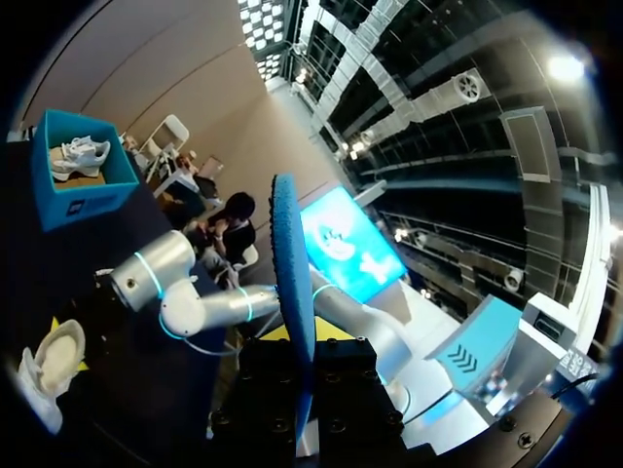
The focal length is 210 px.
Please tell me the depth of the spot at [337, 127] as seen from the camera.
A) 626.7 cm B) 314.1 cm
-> A) 626.7 cm
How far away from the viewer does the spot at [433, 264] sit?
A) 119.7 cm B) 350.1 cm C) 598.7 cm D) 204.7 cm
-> C) 598.7 cm
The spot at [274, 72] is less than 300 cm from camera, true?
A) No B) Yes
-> A) No
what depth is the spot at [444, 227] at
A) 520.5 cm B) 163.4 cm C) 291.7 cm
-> A) 520.5 cm
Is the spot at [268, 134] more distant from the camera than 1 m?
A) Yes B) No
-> A) Yes
